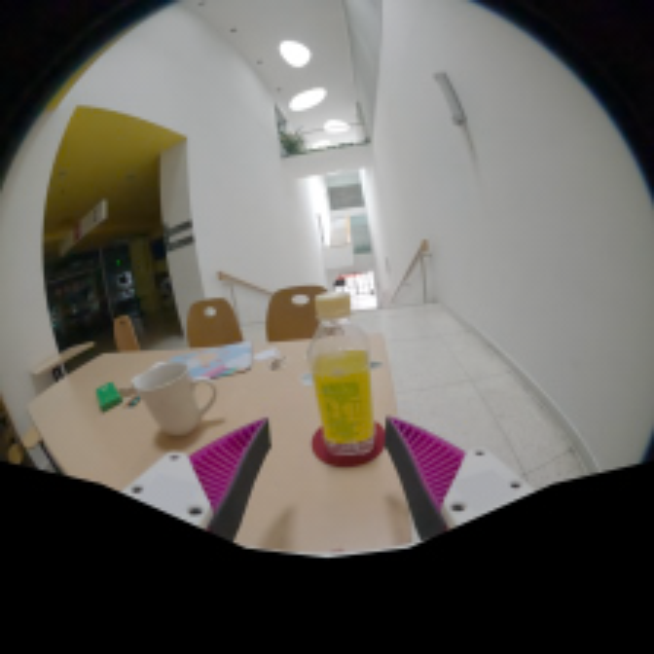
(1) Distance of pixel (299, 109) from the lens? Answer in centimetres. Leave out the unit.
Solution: 701.0
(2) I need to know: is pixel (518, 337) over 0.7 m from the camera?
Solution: yes
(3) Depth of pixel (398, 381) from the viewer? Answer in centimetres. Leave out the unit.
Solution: 196.6
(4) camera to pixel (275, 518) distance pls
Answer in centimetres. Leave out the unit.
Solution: 19.1
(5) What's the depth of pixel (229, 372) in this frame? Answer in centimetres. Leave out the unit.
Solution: 53.8
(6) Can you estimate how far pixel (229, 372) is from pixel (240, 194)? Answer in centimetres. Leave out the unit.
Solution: 525.7
